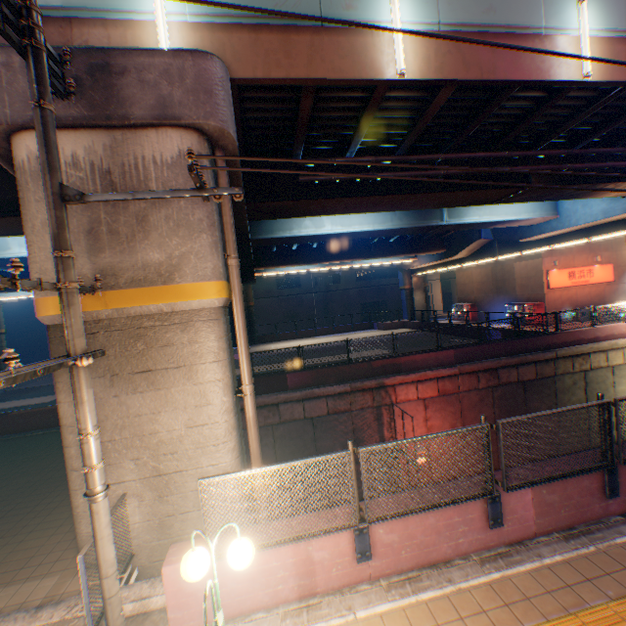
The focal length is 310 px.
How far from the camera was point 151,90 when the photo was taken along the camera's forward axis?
5.52 m

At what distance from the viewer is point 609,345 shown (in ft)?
59.7

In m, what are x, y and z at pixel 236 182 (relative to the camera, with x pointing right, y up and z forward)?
(-1.81, 3.08, 7.39)

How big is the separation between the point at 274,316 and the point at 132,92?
140ft

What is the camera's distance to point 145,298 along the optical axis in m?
5.65

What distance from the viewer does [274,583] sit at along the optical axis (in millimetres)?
4695

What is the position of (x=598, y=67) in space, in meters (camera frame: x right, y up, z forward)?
(7.33, 6.32, 8.05)

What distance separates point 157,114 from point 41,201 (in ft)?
8.15

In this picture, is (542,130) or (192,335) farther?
(542,130)

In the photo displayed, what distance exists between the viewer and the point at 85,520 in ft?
18.5

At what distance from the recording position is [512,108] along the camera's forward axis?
9398 millimetres

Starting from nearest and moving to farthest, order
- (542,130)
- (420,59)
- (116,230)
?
(116,230)
(420,59)
(542,130)

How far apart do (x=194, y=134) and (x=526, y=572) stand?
9.19 metres

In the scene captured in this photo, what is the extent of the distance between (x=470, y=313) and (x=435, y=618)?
3551 cm

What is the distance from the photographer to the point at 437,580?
484 centimetres

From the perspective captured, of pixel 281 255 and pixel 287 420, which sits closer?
pixel 287 420

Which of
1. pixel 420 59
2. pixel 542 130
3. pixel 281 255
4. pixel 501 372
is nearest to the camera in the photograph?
pixel 420 59

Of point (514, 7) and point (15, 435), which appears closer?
point (514, 7)

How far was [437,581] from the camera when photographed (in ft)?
15.8

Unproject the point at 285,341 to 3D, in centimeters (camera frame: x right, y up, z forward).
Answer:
(-320, -331, 3588)

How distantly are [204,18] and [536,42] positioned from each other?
7.88 meters

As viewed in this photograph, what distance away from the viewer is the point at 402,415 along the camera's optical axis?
49.8 ft

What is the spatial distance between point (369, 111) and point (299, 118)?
1819 mm
